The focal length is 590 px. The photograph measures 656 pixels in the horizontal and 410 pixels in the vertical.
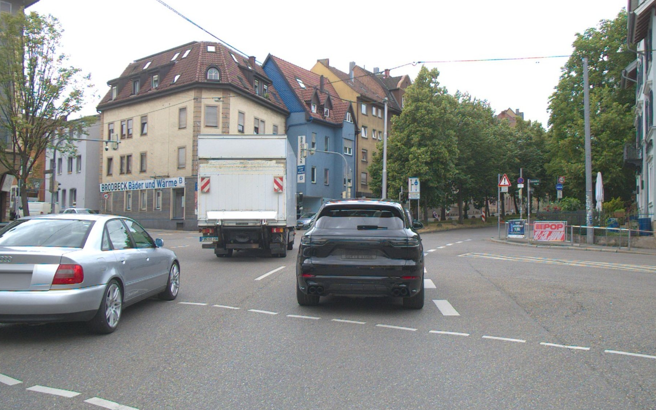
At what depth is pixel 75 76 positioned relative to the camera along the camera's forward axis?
2894cm

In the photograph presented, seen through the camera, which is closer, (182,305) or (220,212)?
(182,305)

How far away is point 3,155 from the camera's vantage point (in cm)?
3513

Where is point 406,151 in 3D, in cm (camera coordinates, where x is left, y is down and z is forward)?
(-623, -403, 4652)

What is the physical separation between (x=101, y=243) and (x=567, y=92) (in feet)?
168

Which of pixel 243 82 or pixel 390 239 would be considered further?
pixel 243 82

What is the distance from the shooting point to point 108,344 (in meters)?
6.54

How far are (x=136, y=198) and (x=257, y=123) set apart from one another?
1291cm

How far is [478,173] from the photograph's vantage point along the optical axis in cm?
5329

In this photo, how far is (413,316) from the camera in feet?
27.4

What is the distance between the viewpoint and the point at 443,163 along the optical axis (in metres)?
48.9

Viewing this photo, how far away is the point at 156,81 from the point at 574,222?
3733 cm

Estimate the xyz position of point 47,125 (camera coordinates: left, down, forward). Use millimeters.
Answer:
(13921, -3765, 29395)

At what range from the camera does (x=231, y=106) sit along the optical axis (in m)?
49.5

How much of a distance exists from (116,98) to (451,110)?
105 feet

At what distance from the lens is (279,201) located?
54.2 ft

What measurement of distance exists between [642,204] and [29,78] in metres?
35.0

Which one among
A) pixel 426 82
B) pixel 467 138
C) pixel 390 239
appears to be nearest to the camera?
pixel 390 239

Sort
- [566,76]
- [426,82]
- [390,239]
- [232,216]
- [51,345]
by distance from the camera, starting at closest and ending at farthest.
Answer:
[51,345], [390,239], [232,216], [426,82], [566,76]

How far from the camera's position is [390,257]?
317 inches

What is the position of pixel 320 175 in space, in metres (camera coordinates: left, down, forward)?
(0.79, -2.85, 60.83)

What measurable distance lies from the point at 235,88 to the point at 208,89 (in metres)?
2.25

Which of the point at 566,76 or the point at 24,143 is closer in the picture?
the point at 24,143
